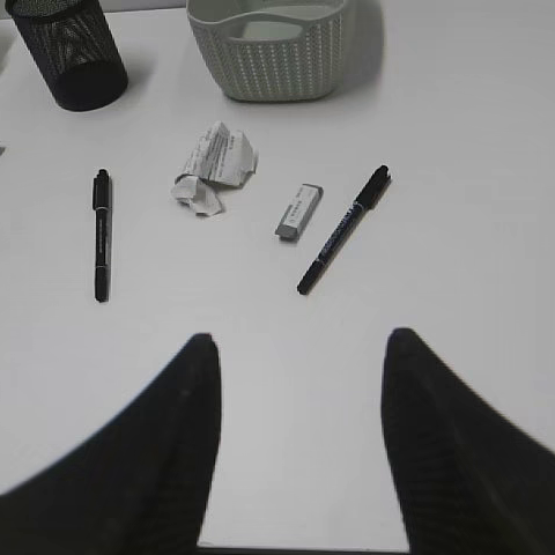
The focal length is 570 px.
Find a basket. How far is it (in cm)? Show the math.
Pixel: (268, 51)
Endpoints: (201, 50), (347, 50)
Size in pixels = 347 - 201 = 146 px
Actual size ≈ 12.9 cm
Depth = focal length * actual size / size in pixels = 570 * 12.9 / 146 = 50.4 cm
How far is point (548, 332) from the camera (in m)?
0.37
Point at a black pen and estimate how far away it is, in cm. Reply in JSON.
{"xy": [377, 185], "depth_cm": 45.4}
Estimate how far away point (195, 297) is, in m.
0.41
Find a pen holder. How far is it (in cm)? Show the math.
Pixel: (66, 34)
Endpoints: (37, 63), (107, 25)
Size in pixels = sqrt((107 - 37)^2 + (63 - 25)^2) = 80 px
Actual size ≈ 7.4 cm
Depth = focal length * actual size / size in pixels = 570 * 7.4 / 80 = 52.7 cm
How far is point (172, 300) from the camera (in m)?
0.41
